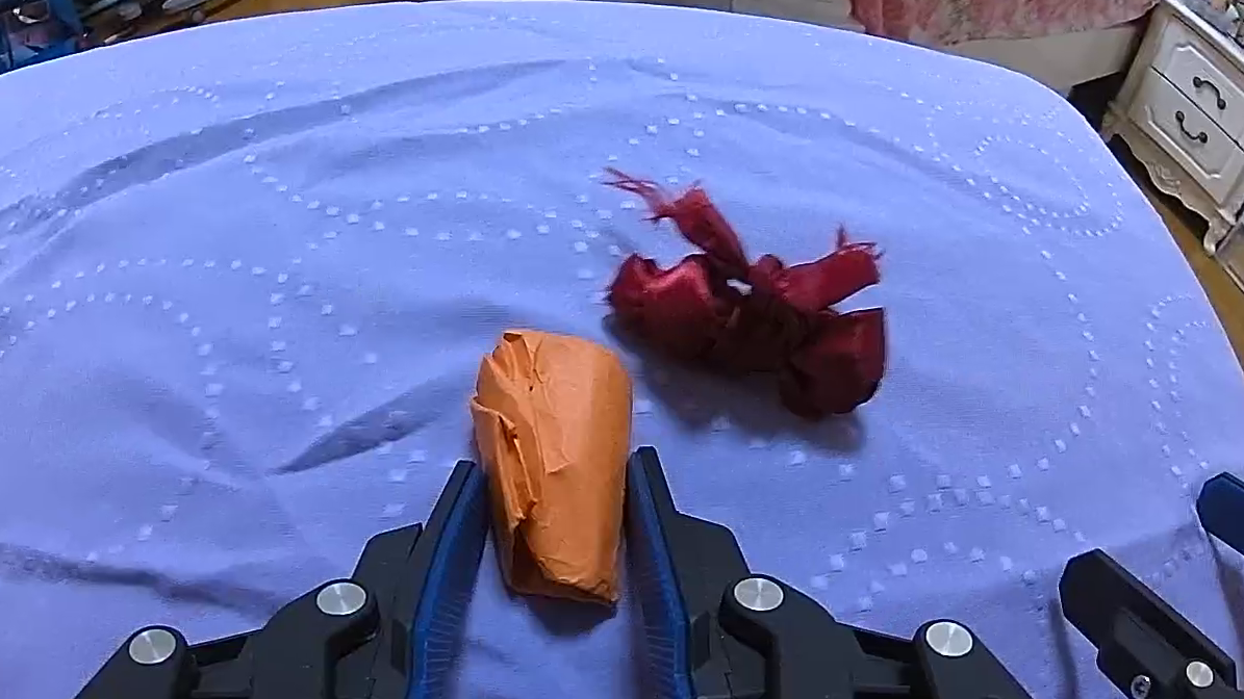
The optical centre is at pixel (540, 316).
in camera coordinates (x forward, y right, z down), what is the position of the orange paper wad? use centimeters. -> [11.8, 0.1, 1.4]
